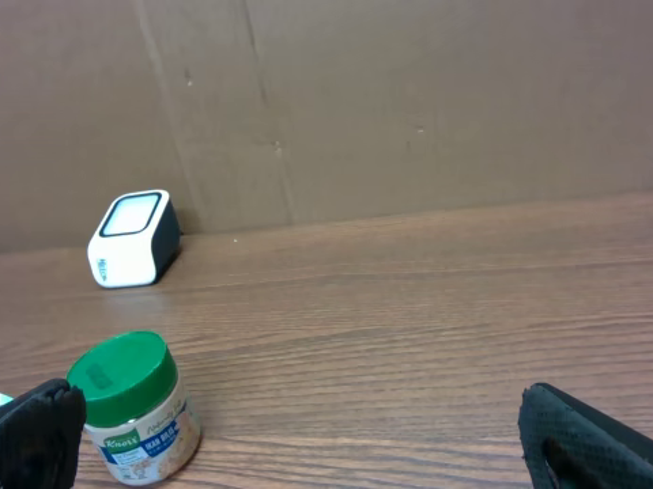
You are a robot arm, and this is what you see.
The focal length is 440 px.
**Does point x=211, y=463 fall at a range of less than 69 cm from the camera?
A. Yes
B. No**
A

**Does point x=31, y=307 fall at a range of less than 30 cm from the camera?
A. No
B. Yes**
A

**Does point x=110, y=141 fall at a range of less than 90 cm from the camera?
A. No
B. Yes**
B

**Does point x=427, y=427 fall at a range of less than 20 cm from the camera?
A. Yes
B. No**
B

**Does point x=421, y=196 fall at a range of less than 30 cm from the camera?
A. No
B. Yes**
A

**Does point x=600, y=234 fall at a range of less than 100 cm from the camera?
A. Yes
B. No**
A

